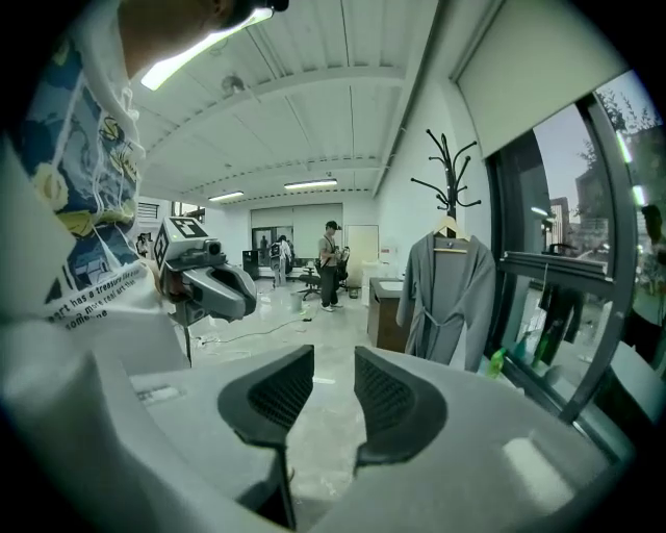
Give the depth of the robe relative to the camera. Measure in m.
Approx. 0.6 m
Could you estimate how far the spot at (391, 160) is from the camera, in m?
Approx. 2.5 m
